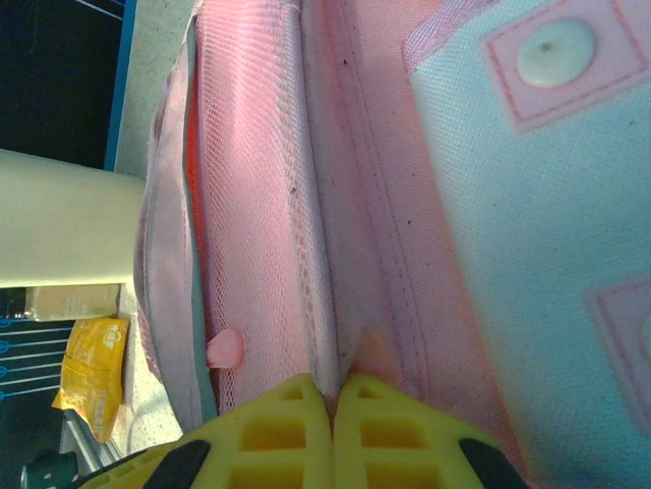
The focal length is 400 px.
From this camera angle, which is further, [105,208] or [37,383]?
[37,383]

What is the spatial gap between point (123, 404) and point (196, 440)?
46.8cm

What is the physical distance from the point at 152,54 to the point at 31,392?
1.654 ft

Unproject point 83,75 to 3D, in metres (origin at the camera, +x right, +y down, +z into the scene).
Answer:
(-0.322, -0.229, 0.522)

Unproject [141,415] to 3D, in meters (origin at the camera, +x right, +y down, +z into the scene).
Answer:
(-0.196, 0.176, 0.418)

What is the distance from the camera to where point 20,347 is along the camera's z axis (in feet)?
1.807

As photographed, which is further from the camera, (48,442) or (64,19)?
(48,442)

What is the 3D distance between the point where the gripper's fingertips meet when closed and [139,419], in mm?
413

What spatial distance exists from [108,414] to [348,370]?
17.92 inches

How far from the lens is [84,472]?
0.526 m

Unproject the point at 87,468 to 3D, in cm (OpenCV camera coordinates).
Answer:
(-31.6, 29.0, 52.0)

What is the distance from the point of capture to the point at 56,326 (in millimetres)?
575

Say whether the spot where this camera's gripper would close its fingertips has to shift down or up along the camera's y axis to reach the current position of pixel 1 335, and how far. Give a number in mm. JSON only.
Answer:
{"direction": "down", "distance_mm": 83}

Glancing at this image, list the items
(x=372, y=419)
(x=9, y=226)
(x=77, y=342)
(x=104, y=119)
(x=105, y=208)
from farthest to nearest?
(x=104, y=119)
(x=77, y=342)
(x=105, y=208)
(x=9, y=226)
(x=372, y=419)

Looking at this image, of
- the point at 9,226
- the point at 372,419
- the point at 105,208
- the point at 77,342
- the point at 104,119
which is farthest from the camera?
the point at 104,119

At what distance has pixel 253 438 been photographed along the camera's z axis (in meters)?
0.069

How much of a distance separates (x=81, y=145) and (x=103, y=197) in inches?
7.76

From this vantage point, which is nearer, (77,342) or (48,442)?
(77,342)

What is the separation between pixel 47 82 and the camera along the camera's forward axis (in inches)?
19.59

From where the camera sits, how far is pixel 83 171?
0.393 metres

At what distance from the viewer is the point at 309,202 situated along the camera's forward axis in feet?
0.326

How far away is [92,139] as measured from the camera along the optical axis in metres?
0.545

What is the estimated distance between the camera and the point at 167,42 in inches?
16.51

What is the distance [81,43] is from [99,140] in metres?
0.122

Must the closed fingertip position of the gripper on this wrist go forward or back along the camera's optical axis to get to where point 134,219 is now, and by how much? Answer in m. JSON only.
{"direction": "forward", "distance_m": 0.336}

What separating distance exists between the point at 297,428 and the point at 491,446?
0.032 meters

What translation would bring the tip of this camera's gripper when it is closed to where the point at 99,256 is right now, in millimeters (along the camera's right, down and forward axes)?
(-238, -27, 317)
